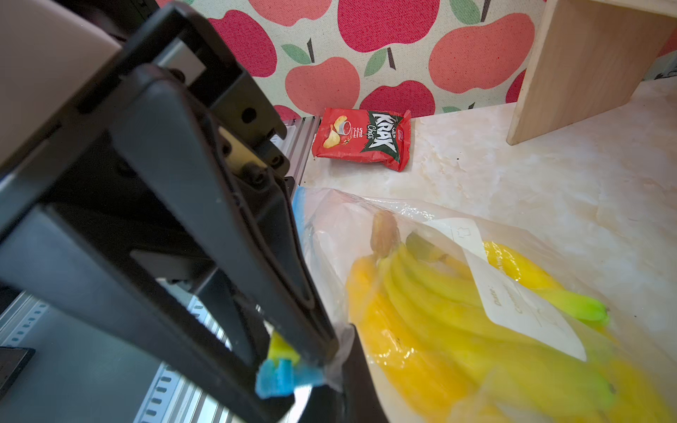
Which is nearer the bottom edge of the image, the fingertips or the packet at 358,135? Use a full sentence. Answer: The fingertips are nearer the bottom of the image than the packet at 358,135.
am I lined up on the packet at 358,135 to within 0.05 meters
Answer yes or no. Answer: yes
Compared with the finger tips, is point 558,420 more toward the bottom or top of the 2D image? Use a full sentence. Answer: Point 558,420 is closer to the bottom edge than the finger tips.
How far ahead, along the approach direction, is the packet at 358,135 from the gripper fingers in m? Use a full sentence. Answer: The remaining forward travel before the fingers are even with the packet at 358,135 is 0.423 meters.
